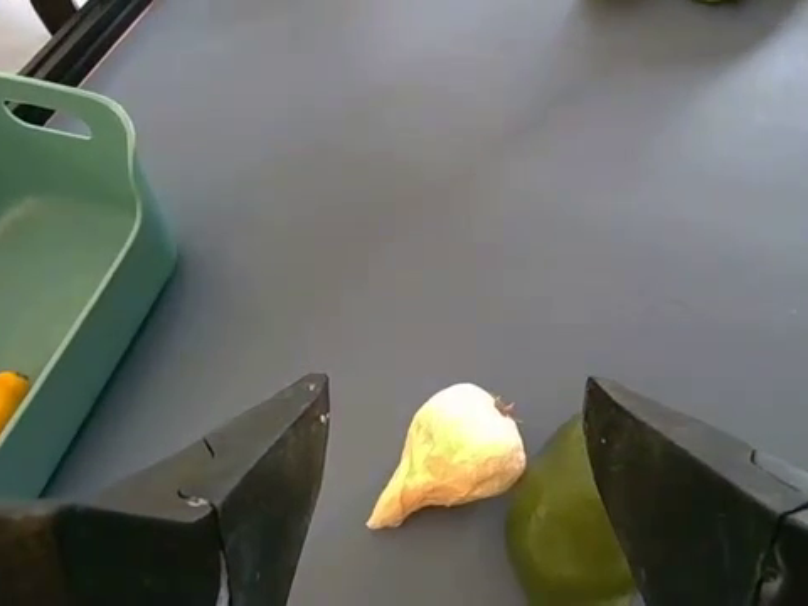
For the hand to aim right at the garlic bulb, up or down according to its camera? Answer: Down.
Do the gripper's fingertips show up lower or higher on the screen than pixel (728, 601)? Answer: Higher.
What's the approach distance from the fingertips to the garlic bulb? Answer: ~6.6 centimeters.
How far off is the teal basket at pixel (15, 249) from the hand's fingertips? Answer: ~28.0 centimeters.
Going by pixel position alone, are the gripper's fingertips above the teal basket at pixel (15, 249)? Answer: No.
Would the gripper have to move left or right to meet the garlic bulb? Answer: Right.
